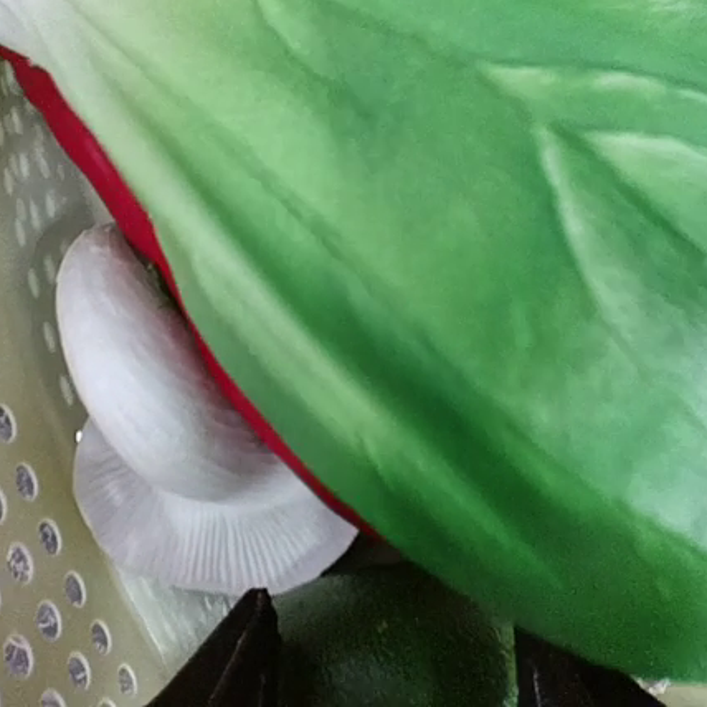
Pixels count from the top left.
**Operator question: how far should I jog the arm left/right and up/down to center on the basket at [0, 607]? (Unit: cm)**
left by 8.1 cm, down by 0.3 cm

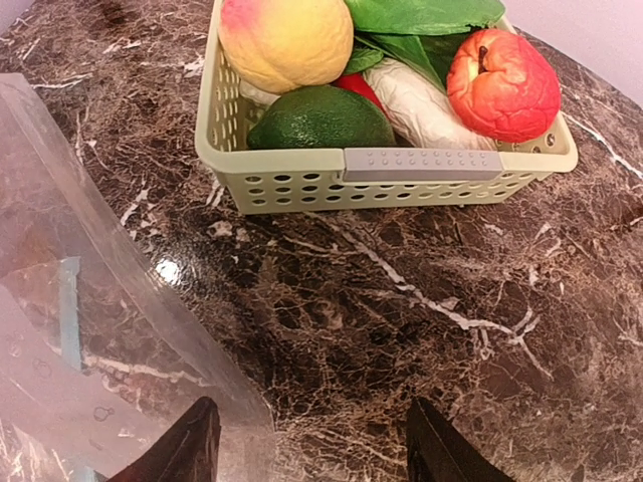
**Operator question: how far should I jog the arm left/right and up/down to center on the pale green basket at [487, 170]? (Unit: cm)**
right by 8.3 cm, up by 5.5 cm

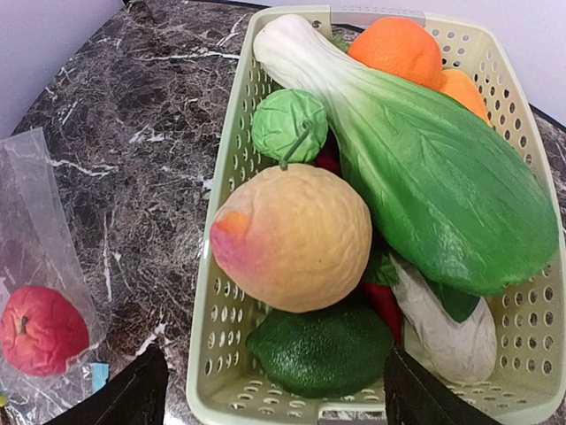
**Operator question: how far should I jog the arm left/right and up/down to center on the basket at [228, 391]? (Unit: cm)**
left by 2.6 cm, down by 6.7 cm

